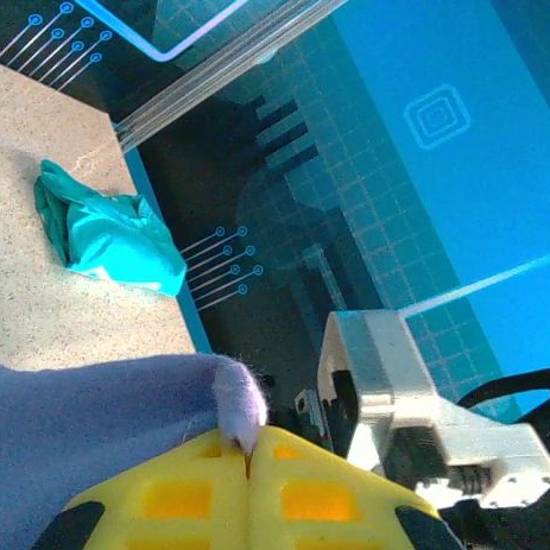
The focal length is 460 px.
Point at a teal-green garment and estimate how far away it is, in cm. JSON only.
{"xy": [112, 238], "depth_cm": 58.1}
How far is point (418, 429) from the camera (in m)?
0.14
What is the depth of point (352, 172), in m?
0.71
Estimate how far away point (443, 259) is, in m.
0.65
